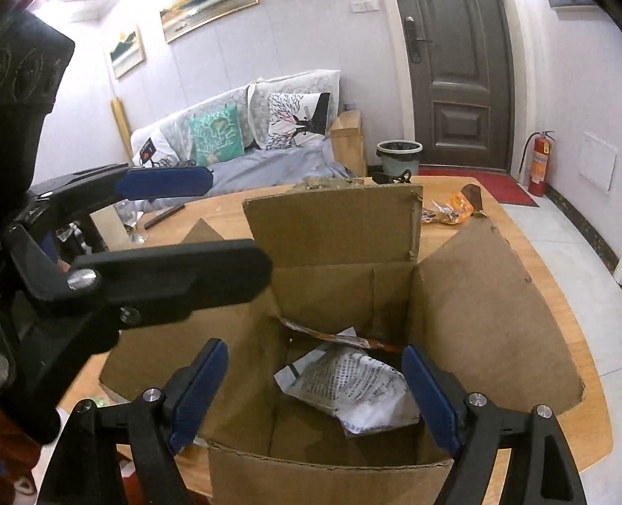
- Estimate the distance between the camera and the sofa at x=277, y=166. Reply in plain English.
- Maybe 131.6 cm.
- How far is the open cardboard box at x=329, y=277 from me, looking through this camera? Reply in plain English.
- Around 23.5 cm.
- does the surface at x=266, y=314 sit further than 60 cm away from the lens
- No.
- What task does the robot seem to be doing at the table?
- Putting items into or taking them out of a box
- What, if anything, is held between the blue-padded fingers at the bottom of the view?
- The fingers are spread open and don't appear to be holding anything.
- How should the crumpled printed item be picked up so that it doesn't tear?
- Pinch it gently and lift slowly
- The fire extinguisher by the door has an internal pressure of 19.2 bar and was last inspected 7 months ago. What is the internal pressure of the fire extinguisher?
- 19.2 bar
- Check whether the distance from the camera to the surface at x=462, y=121 exceeds 100 cm.
- Yes.
